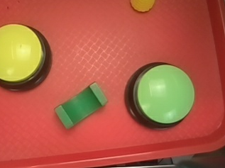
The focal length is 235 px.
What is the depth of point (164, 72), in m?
0.28
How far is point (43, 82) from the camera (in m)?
0.31
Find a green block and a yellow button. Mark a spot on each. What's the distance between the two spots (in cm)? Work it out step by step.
Green block: pixel (79, 105), depth ≈ 29.5 cm
Yellow button: pixel (14, 54), depth ≈ 27.9 cm
Difference in the image plane ≈ 9.9 cm
Depth difference = 29.5 - 27.9 = 1.6 cm
Total distance = sqrt(difference in the image plane^2 + depth difference^2) = sqrt(9.9^2 + 1.6^2) = 10.0 cm
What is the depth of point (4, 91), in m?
0.31
